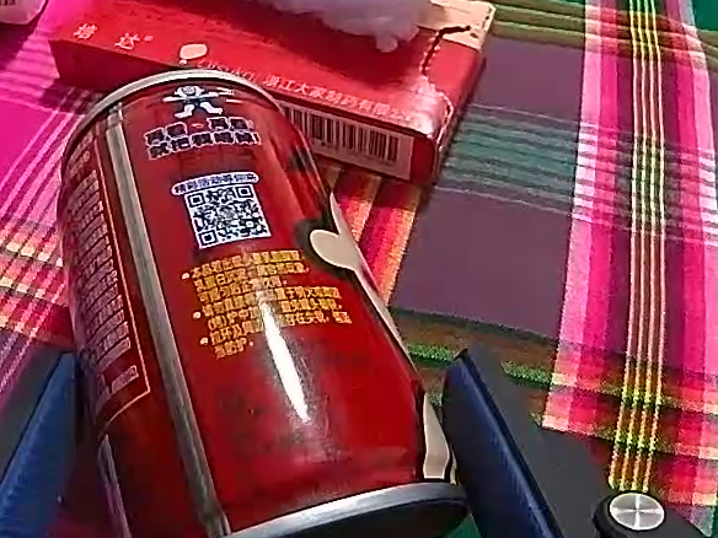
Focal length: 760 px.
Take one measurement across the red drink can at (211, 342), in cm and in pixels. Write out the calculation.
True size ~ 4.3 cm
Edges: (88, 388), (373, 284)
Apparent size = sqrt((373 - 88)**2 + (388 - 284)**2) = 303 px
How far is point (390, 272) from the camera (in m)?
0.159
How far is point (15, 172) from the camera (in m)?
0.188
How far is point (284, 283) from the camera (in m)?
0.102
